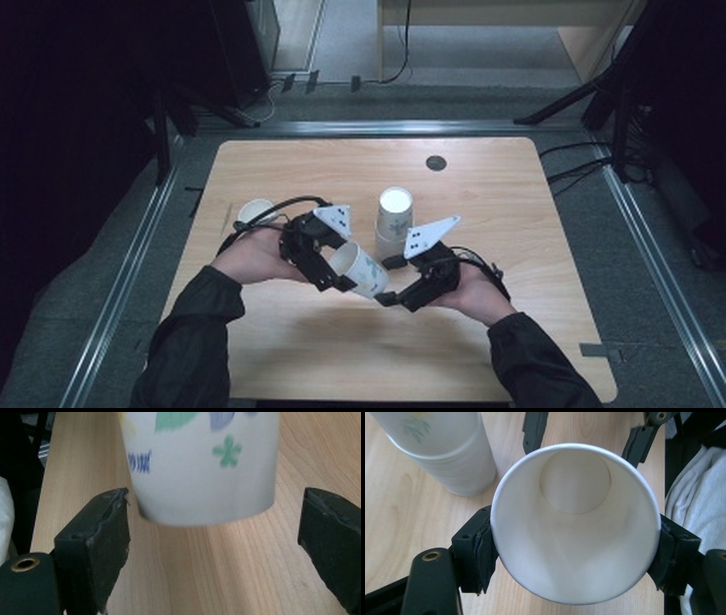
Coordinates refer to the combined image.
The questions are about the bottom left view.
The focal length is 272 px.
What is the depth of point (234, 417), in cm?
8.7
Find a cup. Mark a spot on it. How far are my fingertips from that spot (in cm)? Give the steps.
Where the fingertips would meet: at (213, 507), depth ≈ 11.2 cm
Cup: at (203, 424), depth ≈ 8.7 cm
Ahead = object depth − fingertip depth = 8.7 − 11.2 = -2.5 cm
Right of the fingertips ≈ -0.5 cm
Down from the fingertips ≈ -2.8 cm
Total distance = √(ahead² + right² + down²) = √((-2.5)² + (-0.5)² + (-2.8)²) = 3.8 cm
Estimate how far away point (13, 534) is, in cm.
29.0
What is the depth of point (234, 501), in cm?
9.6
